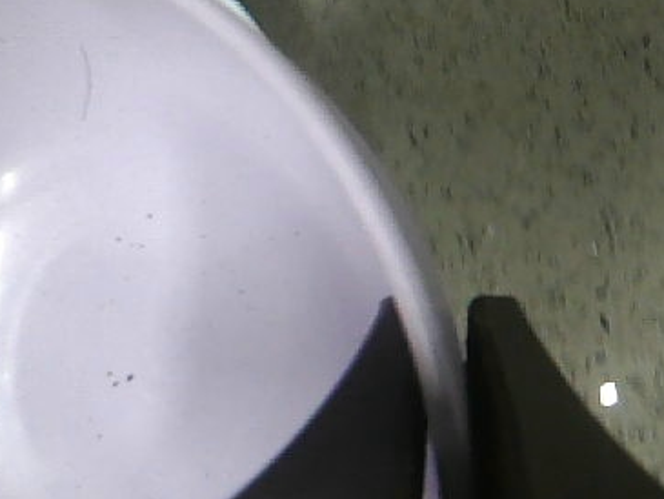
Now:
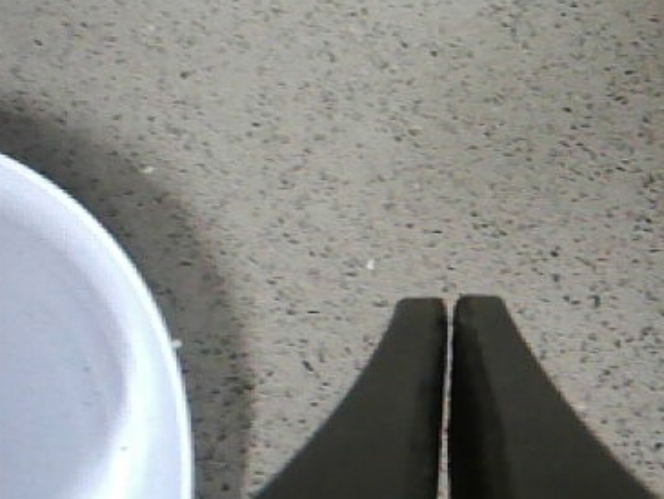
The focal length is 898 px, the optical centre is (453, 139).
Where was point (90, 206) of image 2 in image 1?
hidden
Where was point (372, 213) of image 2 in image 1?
[470, 6]
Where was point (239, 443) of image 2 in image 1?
hidden
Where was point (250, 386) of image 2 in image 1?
hidden
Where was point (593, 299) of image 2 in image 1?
out of view
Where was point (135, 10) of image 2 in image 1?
out of view
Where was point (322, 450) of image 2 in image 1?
on the gripper
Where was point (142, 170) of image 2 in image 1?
out of view
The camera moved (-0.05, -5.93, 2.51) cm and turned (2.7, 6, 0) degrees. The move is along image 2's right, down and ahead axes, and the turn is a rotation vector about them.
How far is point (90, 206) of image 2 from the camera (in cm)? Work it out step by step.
In image 1: hidden, so can't triangulate
Depth ~ 30.6 cm
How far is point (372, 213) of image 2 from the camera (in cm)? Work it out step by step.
In image 1: (470, 6)
Lens distortion: small
Without the rotation = (470, 6) rotated by (-2.7, -6, 0) degrees = (376, 49)
Shift in y = 49 - 213 = -164 px
Pixels from centre = 49 - 139 = -90 px
Depth = (focal length * move down - pixels from centre * move ahead) / shift = (898 * (-5.93) - (-90) * 2.51) / (-164) = (-5325.14 - (-225.9)) / (-164) = -5099.24 / (-164) = 31.1 cm
